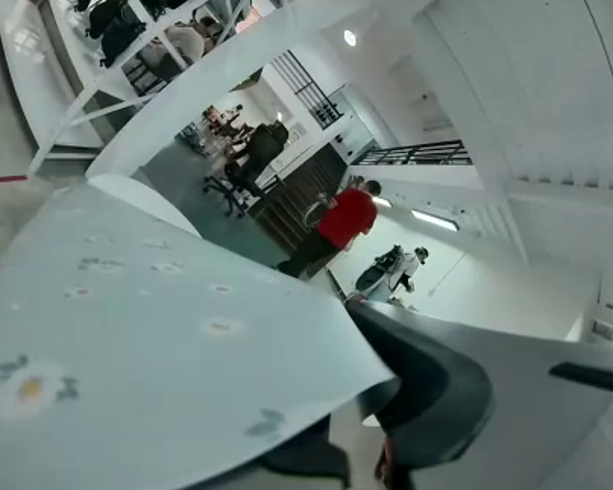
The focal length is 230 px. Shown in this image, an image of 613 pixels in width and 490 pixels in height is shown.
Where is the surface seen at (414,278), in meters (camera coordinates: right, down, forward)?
(1.797, 0.618, 3.663)

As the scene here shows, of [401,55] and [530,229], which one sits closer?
[530,229]

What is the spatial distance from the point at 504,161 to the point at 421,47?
141.2 cm

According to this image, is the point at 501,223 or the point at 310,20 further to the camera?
the point at 501,223

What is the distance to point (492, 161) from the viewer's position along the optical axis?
1689 mm

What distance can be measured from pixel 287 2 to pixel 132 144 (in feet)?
4.821

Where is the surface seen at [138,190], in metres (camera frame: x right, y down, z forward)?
(-0.549, -0.151, 0.668)

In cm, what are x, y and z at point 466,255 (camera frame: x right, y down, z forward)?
(248.9, 26.7, 314.9)

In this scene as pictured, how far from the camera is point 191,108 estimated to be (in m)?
1.309

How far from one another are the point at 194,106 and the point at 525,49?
235.3 cm

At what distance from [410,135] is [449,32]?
6.371 m

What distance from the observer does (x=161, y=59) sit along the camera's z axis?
5.730 ft

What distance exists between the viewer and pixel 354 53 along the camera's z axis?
5546 millimetres

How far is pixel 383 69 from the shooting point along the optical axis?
5.653 metres

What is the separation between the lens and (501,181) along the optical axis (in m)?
1.766

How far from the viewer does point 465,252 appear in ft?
10.472

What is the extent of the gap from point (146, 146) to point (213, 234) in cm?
87.3

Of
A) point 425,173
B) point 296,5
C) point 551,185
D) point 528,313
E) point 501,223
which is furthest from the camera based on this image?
point 425,173

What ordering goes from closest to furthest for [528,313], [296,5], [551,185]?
[296,5] → [551,185] → [528,313]

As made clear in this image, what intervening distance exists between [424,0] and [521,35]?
765 mm

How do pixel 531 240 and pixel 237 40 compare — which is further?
pixel 531 240

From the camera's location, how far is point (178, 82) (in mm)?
1154

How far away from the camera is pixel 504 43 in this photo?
84.9 centimetres
